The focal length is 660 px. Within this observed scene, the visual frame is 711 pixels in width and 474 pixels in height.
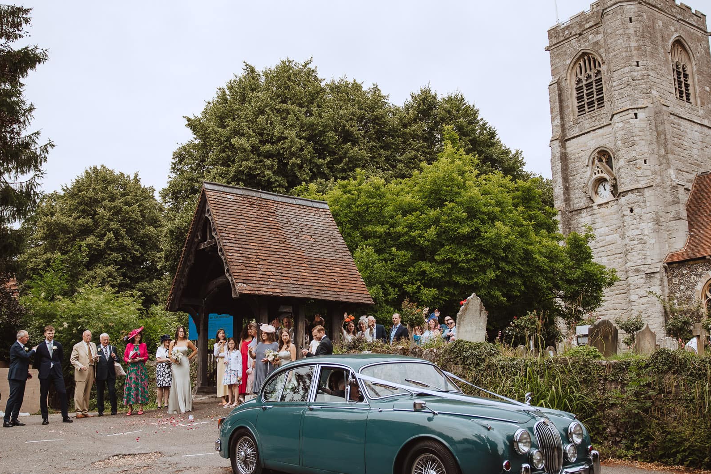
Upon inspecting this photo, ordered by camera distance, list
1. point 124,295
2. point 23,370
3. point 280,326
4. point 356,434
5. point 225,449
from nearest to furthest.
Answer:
point 356,434 → point 225,449 → point 23,370 → point 280,326 → point 124,295

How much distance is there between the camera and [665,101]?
38.9 metres

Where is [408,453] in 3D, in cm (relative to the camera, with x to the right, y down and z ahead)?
(51, 209, 640)

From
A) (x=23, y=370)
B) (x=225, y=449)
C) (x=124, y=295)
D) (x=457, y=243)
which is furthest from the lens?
(x=124, y=295)

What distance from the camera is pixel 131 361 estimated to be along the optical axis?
1624 centimetres

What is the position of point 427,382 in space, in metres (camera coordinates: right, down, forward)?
(0.81, 1.64, 7.48)

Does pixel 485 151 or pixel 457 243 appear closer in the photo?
pixel 457 243

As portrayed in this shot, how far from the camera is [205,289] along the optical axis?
18808mm

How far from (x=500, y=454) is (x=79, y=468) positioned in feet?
21.2

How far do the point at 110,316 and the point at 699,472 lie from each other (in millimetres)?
20893

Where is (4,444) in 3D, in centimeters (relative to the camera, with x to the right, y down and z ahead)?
(-610, 360, 1144)

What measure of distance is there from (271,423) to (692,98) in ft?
137

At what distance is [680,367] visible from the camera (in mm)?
9149

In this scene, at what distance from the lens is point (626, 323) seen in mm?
18230

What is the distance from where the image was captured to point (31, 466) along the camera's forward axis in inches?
376

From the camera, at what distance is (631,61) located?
3871 cm

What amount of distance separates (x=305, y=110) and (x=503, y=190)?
11.3 metres

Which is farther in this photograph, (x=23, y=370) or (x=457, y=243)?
(x=457, y=243)

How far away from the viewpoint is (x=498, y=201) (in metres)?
28.5

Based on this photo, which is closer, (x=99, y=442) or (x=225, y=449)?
(x=225, y=449)

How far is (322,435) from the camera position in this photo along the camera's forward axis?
23.4ft

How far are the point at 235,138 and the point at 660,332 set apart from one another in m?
24.1

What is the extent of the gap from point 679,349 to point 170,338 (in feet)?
39.1
